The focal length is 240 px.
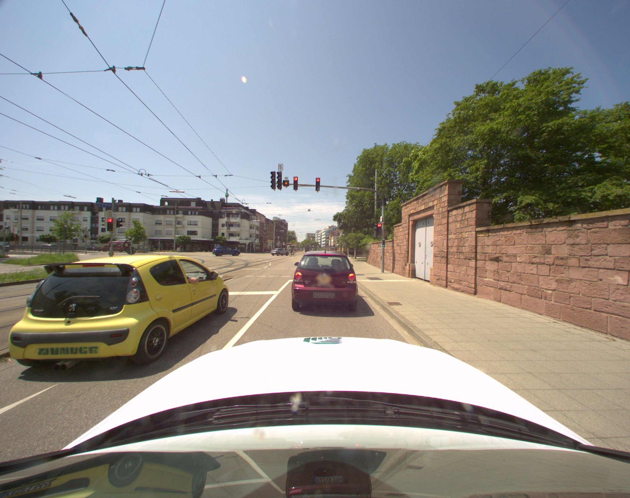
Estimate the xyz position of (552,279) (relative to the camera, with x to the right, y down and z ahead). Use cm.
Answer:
(463, 63, 469)

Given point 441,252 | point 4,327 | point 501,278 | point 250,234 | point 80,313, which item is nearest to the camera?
point 80,313

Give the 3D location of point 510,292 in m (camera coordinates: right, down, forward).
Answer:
(4.64, 1.08, 5.72)

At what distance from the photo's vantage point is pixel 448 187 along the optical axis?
8.47 m

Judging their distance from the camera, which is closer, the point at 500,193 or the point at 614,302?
the point at 614,302

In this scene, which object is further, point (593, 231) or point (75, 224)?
point (75, 224)

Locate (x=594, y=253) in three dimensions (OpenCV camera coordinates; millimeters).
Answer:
(4621, 98, 3961)

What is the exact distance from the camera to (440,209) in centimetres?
893

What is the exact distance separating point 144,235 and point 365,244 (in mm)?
56397

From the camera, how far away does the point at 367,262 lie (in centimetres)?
2322

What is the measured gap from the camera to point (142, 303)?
3.11m

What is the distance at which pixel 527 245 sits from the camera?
17.2 feet

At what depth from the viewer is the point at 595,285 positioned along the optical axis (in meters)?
3.94

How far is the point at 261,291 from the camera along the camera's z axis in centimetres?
821

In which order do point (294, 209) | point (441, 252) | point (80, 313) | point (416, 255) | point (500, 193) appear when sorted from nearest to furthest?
point (80, 313) → point (441, 252) → point (416, 255) → point (500, 193) → point (294, 209)

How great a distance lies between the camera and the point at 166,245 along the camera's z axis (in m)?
65.6

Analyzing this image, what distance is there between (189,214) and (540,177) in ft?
234

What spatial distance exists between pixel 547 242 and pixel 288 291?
683 centimetres

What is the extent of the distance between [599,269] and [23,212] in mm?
100843

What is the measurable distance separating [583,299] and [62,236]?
264 ft

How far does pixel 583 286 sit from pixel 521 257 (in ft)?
4.46

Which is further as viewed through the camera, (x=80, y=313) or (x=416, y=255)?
(x=416, y=255)

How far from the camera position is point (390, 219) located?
858 inches
